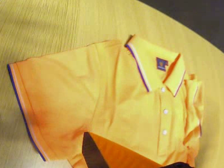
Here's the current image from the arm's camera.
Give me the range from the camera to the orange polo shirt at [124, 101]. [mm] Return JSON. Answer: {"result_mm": 288}
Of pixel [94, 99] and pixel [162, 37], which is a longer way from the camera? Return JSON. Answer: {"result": "pixel [162, 37]"}
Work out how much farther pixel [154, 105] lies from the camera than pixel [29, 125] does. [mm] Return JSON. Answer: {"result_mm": 124}
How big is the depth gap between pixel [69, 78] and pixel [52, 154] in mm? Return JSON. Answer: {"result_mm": 47}
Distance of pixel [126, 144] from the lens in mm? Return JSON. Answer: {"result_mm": 273}
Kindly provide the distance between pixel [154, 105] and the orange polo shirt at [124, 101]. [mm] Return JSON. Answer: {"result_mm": 77}
